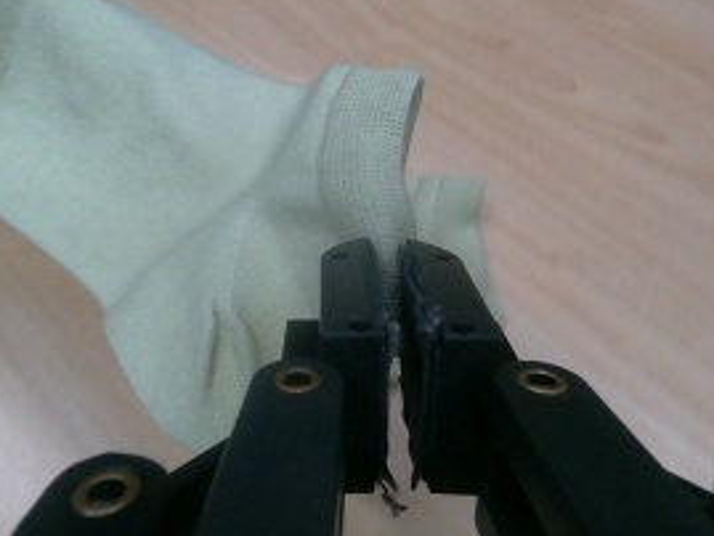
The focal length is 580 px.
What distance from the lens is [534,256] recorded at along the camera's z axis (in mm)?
248

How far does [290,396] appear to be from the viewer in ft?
0.217

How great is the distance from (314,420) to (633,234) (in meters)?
0.233

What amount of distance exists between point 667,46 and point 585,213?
12.9cm

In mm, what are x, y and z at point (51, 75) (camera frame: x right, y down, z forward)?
(-87, -55, 158)

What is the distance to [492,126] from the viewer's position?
281 millimetres

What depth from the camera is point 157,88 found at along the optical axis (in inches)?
5.53

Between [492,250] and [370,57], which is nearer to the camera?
[492,250]

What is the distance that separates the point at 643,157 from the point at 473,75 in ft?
0.297

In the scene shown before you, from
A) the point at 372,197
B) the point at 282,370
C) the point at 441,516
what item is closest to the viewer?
the point at 282,370

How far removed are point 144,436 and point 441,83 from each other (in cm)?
21.3

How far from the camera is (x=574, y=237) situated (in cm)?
25.4

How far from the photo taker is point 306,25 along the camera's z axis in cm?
30.5

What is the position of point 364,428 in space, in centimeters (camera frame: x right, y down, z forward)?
(0.1, 2.1, 7.7)

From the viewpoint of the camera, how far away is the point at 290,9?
1.017 ft

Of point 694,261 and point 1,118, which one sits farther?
point 694,261

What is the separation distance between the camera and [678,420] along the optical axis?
0.220 meters

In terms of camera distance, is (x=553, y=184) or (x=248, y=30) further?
(x=248, y=30)

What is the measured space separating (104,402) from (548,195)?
204 millimetres

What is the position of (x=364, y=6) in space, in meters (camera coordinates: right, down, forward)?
(0.004, -0.143, 0.315)

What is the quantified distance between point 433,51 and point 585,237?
0.410 ft

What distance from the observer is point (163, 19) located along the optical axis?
11.84 inches

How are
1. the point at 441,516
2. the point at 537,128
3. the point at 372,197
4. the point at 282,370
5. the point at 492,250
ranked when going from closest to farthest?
the point at 282,370, the point at 372,197, the point at 441,516, the point at 492,250, the point at 537,128
